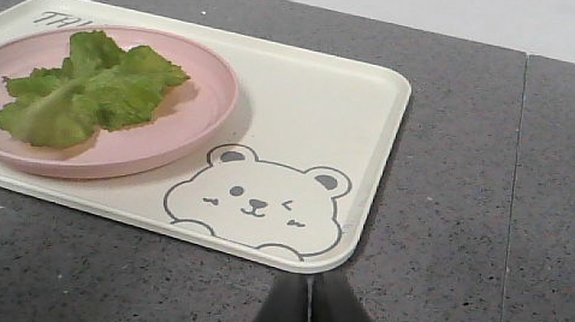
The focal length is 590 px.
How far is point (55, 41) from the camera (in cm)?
49.7
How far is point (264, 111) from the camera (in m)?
0.484
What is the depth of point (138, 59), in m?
0.488
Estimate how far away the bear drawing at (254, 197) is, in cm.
39.5
